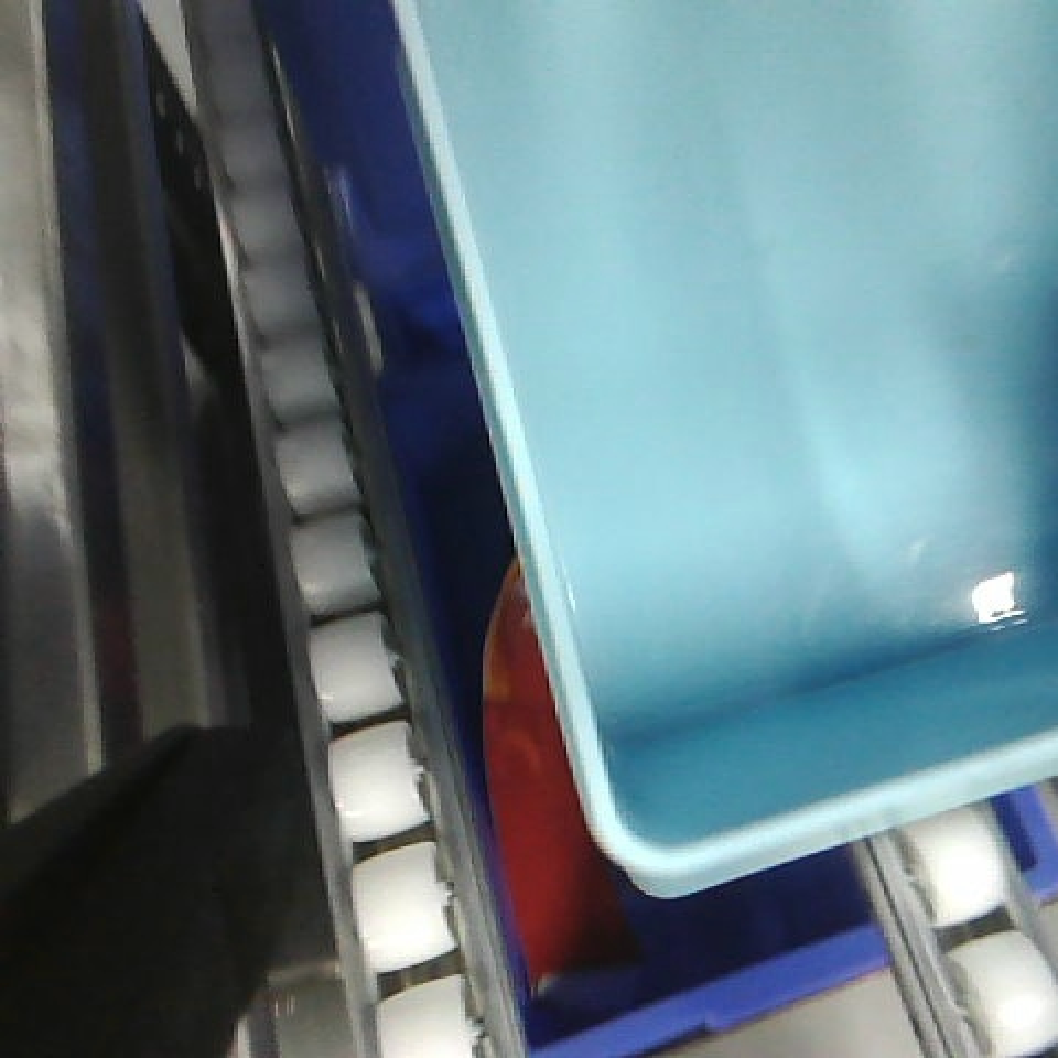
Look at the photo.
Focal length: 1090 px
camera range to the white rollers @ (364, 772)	309 millimetres
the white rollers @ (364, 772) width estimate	24 millimetres
